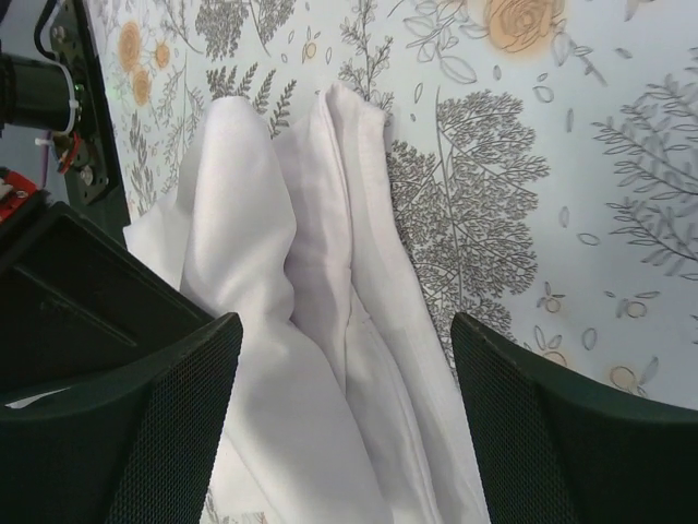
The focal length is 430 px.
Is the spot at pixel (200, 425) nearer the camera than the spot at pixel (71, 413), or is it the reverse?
the spot at pixel (71, 413)

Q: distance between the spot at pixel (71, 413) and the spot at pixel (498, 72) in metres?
0.185m

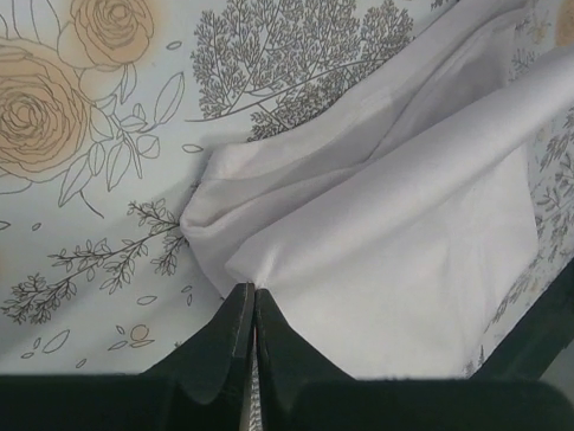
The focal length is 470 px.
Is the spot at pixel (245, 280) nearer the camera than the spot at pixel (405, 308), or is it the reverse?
the spot at pixel (245, 280)

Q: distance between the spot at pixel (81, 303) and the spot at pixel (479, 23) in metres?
0.250m

